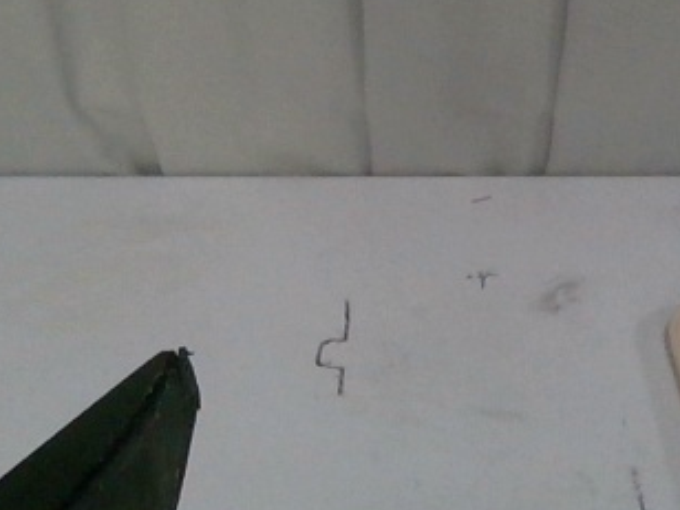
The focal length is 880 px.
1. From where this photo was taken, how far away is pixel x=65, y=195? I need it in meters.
0.623 meters.
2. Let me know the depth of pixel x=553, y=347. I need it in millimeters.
463 millimeters.
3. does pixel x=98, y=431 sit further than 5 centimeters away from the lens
Yes.
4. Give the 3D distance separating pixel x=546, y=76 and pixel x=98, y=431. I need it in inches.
18.9 inches.
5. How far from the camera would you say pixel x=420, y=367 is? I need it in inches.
18.1 inches.
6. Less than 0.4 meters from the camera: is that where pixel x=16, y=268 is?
No.
